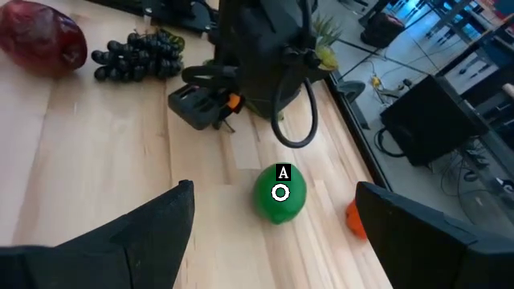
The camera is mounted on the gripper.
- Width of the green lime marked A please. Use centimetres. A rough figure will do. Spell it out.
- Seven centimetres
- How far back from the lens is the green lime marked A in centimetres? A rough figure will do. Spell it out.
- Thirty-two centimetres
